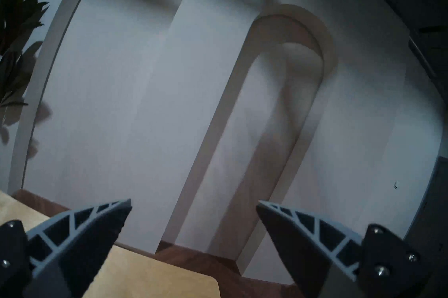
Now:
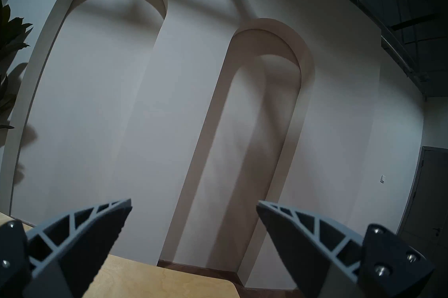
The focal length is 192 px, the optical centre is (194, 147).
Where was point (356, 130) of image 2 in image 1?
[375, 132]
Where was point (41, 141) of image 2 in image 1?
[55, 118]
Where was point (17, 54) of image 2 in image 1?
[33, 32]
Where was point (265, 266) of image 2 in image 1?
[264, 259]
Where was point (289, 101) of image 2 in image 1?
[308, 95]
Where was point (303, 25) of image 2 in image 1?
[329, 15]
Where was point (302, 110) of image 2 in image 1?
[320, 105]
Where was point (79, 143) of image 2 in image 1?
[92, 122]
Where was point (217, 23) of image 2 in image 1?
[237, 7]
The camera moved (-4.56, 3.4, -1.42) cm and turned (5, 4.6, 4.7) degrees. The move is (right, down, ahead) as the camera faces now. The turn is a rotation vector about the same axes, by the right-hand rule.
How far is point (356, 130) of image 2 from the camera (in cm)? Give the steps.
Same point in image 1: (375, 132)
Lens distortion: too large to triangulate
Estimated depth ~ 163.2 cm
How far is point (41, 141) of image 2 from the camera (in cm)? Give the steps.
Same point in image 1: (55, 118)
Lens distortion: too large to triangulate
Estimated depth ~ 133.7 cm
